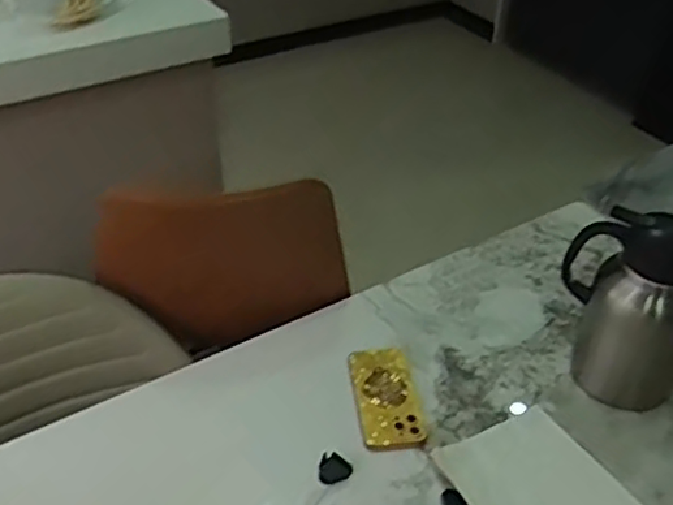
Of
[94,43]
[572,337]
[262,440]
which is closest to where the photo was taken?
[262,440]

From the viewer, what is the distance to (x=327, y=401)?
100.8 cm

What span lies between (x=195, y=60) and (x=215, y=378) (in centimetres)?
62.6

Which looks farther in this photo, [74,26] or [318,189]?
[74,26]

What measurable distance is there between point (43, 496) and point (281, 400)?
0.998 feet

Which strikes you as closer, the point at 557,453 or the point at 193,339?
the point at 557,453

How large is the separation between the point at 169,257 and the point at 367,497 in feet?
1.305

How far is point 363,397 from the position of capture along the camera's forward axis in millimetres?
1005

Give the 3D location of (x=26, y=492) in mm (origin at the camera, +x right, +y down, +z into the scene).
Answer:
(-345, 268, 855)

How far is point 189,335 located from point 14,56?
0.578 metres

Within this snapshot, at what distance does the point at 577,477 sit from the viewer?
0.931m

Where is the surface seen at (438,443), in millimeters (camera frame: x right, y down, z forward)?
(129, 243, 965)

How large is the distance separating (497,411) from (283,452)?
296 millimetres

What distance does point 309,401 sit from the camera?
1.000m

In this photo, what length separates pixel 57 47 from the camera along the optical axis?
4.214 ft

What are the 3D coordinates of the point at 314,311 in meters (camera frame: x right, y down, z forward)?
(-0.033, 0.090, 1.150)

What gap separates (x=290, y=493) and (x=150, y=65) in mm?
818

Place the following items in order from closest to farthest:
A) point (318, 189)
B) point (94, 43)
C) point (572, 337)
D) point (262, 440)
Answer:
point (262, 440) < point (318, 189) < point (572, 337) < point (94, 43)

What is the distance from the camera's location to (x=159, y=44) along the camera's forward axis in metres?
1.332

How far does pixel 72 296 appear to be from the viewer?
105.0cm

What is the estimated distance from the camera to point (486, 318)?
1156mm

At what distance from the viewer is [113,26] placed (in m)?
1.331

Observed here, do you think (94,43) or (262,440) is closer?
(262,440)
